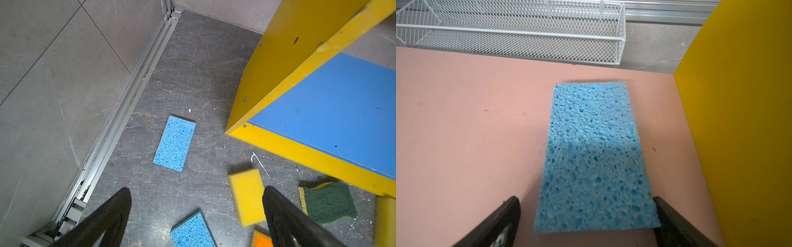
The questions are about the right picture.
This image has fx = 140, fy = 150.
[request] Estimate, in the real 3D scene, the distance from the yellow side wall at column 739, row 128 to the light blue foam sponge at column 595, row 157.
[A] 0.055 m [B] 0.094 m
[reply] B
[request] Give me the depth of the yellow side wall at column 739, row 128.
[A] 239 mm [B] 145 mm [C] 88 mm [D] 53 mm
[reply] C
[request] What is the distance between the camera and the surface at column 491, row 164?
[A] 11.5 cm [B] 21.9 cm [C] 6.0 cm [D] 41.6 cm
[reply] A
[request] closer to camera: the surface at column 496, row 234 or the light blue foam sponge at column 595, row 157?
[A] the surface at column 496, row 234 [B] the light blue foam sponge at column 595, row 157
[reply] A
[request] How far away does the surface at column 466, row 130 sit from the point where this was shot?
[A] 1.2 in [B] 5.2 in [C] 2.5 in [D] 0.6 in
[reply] B
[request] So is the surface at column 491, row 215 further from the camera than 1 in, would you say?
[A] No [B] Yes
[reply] B
